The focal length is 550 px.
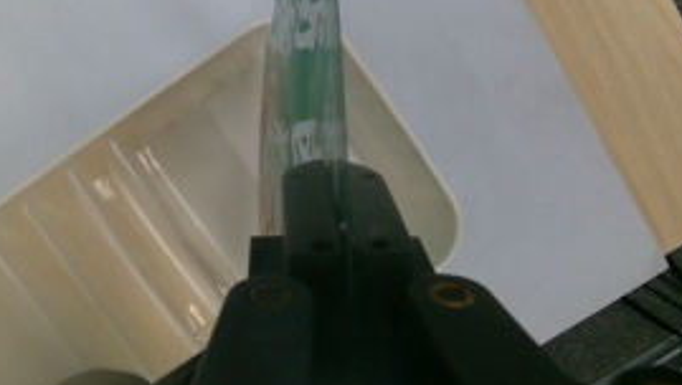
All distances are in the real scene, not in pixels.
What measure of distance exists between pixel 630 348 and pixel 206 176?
1114mm

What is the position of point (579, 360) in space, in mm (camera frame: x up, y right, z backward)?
(-333, 466, -1156)

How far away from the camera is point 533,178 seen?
350 mm

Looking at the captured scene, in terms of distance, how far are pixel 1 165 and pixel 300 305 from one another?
0.305 m

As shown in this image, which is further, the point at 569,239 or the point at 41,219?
the point at 569,239

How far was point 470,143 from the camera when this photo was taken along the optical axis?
1.121 ft

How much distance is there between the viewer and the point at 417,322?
0.073m

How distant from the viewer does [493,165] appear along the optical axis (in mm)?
345

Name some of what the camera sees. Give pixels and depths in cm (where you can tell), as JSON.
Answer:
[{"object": "ribbed tray", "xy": [49, 262], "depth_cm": 28.1}, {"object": "packet", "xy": [305, 62]}]

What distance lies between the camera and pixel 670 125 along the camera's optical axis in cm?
38.2

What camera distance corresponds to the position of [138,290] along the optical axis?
317mm

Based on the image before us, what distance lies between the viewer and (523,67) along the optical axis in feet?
1.120

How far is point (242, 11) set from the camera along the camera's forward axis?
314mm

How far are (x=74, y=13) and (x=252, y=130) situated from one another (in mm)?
124

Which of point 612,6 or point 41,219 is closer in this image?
point 41,219

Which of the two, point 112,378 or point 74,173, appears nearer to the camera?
point 112,378

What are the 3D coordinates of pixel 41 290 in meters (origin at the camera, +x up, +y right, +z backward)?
(-0.053, -0.163, -0.284)

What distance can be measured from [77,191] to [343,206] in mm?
253
